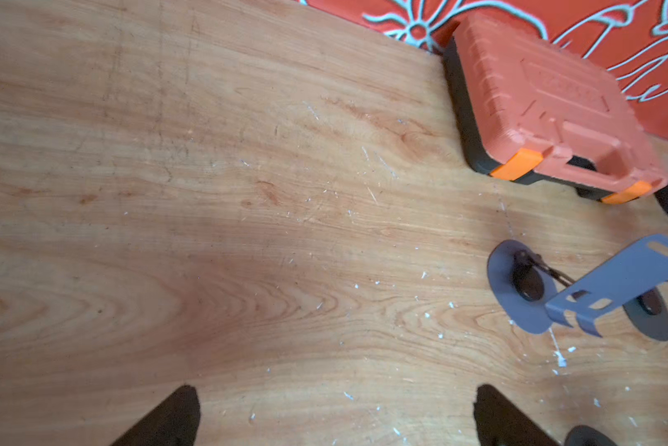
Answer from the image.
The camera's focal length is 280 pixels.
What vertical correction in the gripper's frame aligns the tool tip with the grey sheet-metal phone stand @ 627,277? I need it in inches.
down: 1.0 inches
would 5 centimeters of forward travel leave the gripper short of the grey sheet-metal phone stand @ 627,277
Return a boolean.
true
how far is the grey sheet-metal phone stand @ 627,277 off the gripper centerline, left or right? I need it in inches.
right: 8.3 inches
